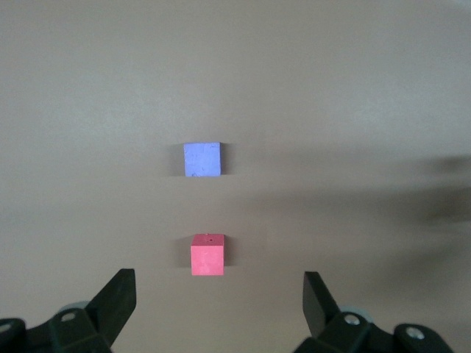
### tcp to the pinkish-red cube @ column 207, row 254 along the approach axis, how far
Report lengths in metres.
0.35 m.

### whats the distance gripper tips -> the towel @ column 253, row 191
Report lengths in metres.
I can't tell, because I don't see any towel.

